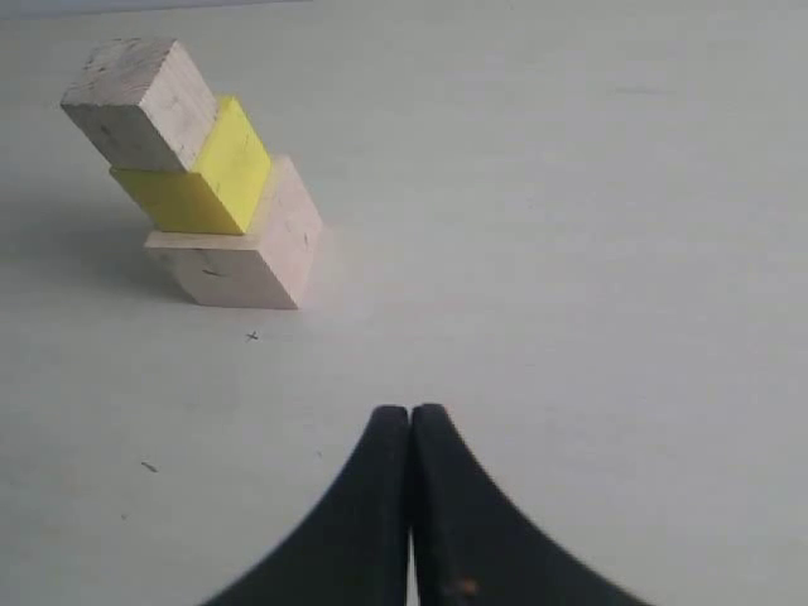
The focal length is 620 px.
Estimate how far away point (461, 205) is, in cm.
47.0
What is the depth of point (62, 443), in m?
0.43
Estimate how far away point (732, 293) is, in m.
0.39
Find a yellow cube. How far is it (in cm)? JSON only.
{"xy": [211, 198], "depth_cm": 36.0}
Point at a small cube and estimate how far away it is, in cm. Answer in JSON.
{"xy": [142, 101], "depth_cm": 30.4}
